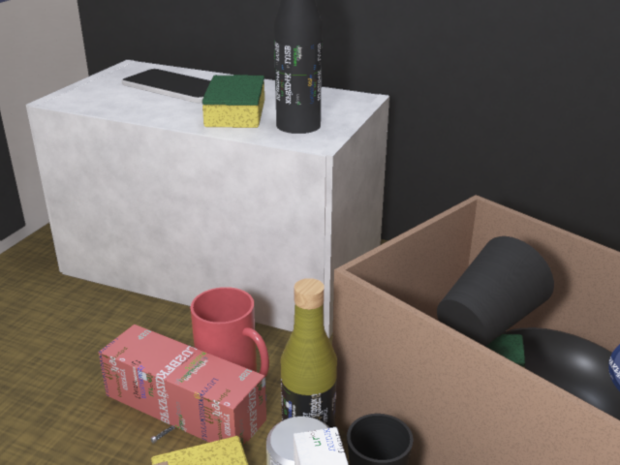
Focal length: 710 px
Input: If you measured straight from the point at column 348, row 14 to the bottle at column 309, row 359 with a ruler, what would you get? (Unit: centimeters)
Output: ~59.0 cm
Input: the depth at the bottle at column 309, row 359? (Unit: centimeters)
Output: ~72.2 cm
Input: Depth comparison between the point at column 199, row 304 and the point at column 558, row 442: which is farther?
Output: the point at column 199, row 304
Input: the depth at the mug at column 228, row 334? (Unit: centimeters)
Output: ~85.3 cm
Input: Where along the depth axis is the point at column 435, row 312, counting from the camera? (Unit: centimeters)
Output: ~93.1 cm
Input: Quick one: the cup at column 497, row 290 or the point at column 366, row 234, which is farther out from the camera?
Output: the point at column 366, row 234
